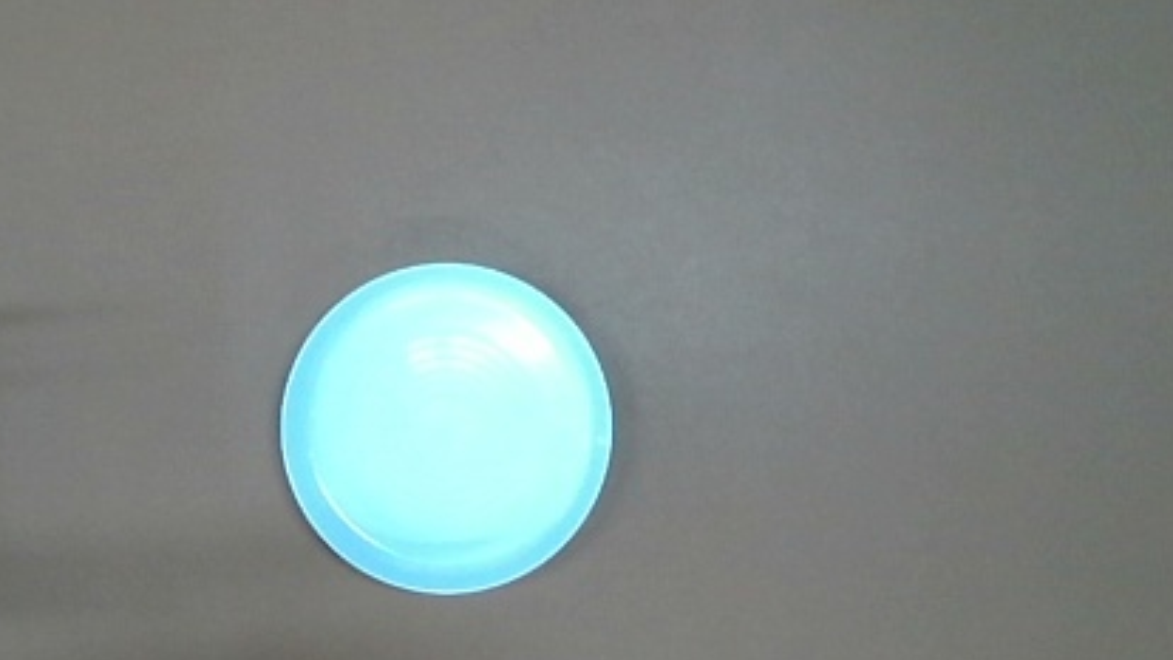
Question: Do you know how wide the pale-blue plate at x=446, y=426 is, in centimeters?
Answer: 19 centimeters

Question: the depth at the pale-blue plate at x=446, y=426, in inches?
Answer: 24 inches

